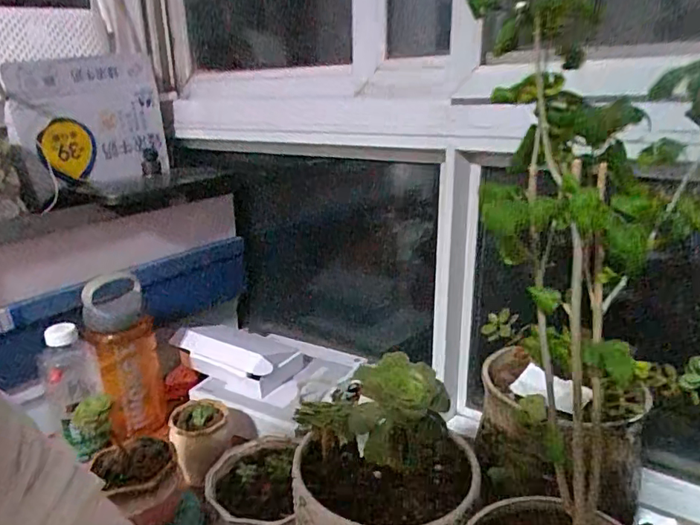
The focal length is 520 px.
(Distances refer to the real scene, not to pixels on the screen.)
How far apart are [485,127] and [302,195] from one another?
21.34 inches

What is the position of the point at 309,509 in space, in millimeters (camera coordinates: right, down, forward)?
(-38, 236, 496)

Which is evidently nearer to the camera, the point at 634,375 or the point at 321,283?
the point at 634,375

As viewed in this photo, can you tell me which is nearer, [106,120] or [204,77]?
[106,120]

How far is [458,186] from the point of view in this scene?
88.1cm

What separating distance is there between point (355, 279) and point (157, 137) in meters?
0.57

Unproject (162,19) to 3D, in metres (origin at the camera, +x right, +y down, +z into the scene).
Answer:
(-0.409, -0.530, 1.131)

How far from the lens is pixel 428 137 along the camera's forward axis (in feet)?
2.66

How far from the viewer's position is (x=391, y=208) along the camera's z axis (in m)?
1.14

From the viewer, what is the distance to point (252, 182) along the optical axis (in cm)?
114.0

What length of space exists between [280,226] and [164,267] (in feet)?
1.03

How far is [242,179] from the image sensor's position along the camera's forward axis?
3.712 feet

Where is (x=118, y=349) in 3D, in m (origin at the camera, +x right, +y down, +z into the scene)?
(-0.373, 0.140, 0.836)

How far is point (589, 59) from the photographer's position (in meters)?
0.50

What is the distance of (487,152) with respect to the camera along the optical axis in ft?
2.45

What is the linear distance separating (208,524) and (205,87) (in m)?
0.87

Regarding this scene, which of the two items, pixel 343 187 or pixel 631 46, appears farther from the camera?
pixel 343 187

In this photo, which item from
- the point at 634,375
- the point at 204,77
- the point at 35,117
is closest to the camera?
the point at 634,375

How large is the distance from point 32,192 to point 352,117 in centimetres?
54.4

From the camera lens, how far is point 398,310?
1.33m

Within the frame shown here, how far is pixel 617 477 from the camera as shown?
58.9cm

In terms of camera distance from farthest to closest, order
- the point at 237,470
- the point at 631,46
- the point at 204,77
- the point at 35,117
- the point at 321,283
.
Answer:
the point at 321,283
the point at 204,77
the point at 35,117
the point at 237,470
the point at 631,46

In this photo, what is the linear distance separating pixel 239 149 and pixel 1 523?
873mm
